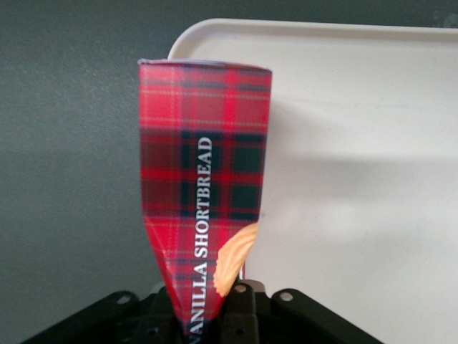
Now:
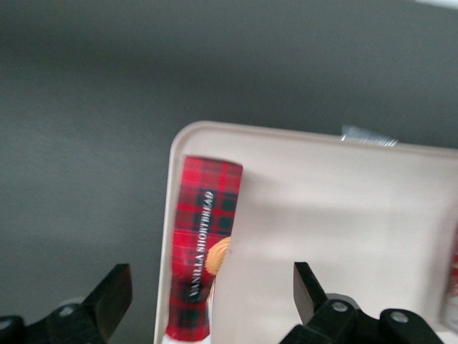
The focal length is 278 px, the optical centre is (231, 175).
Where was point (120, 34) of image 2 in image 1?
out of view
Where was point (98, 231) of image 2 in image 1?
[79, 191]
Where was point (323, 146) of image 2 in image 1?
[400, 50]
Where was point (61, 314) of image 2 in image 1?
on the gripper
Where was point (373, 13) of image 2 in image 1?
out of view
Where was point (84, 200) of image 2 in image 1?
[54, 149]
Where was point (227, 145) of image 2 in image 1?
[251, 57]
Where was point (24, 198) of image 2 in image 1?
out of view
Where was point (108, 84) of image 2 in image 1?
out of view
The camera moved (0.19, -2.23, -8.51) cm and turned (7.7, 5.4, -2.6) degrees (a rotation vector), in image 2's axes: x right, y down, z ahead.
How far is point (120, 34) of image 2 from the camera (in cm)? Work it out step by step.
In image 1: out of view, so can't triangulate
Estimated depth ≈ 26.3 cm
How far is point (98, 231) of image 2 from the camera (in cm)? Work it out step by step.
In image 1: (79, 191)
Lens distortion: small
With the camera's turn undone = (79, 191) rotated by (-7.7, -5.4, 2.6) degrees = (39, 223)
Shift in x = 39 - 98 = -59 px
Pixels from centre = 39 - 231 = -192 px
Depth = (focal length × move right - pixels from centre × move ahead) / shift = (278 × 0.19 - (-192) × (-8.51)) / (-59) = (52.82 - 1633.92) / (-59) = -1581.1 / (-59) = 26.8 cm
